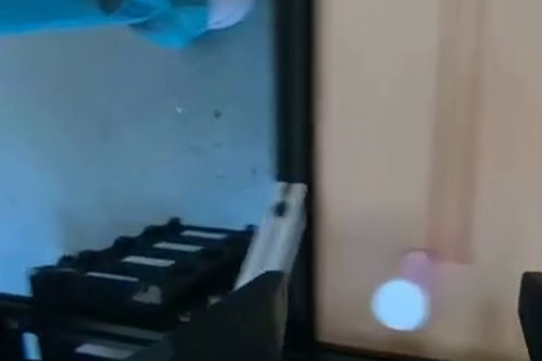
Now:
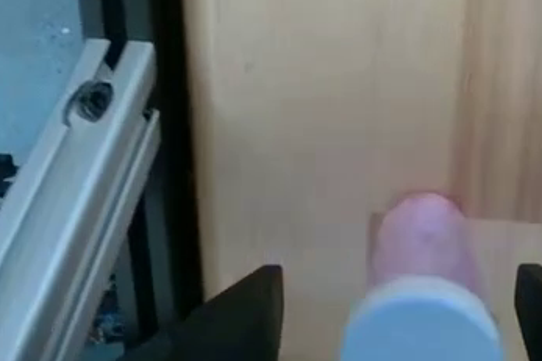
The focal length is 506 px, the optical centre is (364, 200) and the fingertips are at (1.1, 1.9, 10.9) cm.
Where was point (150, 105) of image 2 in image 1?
[300, 210]
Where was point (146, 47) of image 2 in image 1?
[301, 186]
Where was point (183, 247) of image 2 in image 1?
[310, 271]
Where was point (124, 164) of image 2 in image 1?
[293, 235]
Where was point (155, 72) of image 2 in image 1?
[303, 197]
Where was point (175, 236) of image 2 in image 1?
[304, 264]
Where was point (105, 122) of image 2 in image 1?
[286, 218]
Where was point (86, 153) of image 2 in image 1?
[280, 231]
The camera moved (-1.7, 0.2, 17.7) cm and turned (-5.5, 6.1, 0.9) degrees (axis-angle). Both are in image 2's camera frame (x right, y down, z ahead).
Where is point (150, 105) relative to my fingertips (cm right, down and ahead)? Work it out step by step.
In image 1: (300, 210)
Lens distortion: small
Without the rotation = (300, 210) rotated by (5.5, -6.1, -0.9) degrees = (244, 162)
Parallax in x = 244 - 150 = 94 px
Pixels from centre = 244 - 364 = -120 px
Depth = (focal length · move right - pixels from centre · move ahead) / parallax = (506 · (-1.7) - (-120) · 17.7) / 94 = (-860.2 - (-2124)) / 94 = 1263.8 / 94 = 13.4 cm
Right of the camera = (x - centre x) · depth / focal length = (150 - 364) · 13.4 / 506 = -5.7 cm
Down from the camera = (y - centre y) · depth / focal length = (105 - 200) · 13.4 / 506 = -2.5 cm
From the fingertips = (right, down, depth) - fingertips = (-5.7, -2.5, 13.4) - (1.1, 1.9, 10.9) = (-6.8, -4.4, 2.5) cm
Would closing now pinch that exact spot? no
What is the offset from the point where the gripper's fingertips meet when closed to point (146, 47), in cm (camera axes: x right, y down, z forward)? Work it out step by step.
In image 1: (301, 186)
Lens distortion: small
Without the rotation = (301, 186) rotated by (5.5, -6.1, -0.9) degrees = (244, 138)
Parallax in x = 244 - 146 = 98 px
Pixels from centre = 244 - 364 = -120 px
Depth = (focal length · move right - pixels from centre · move ahead) / parallax = (506 · (-1.7) - (-120) · 17.7) / 98 = (-860.2 - (-2124)) / 98 = 1263.8 / 98 = 12.9 cm
Right of the camera = (x - centre x) · depth / focal length = (146 - 364) · 12.9 / 506 = -5.6 cm
Down from the camera = (y - centre y) · depth / focal length = (47 - 200) · 12.9 / 506 = -3.9 cm
From the fingertips = (right, down, depth) - fingertips = (-5.6, -3.9, 12.9) - (1.1, 1.9, 10.9) = (-6.7, -5.8, 2.0) cm
Would closing now pinch that exact spot? no
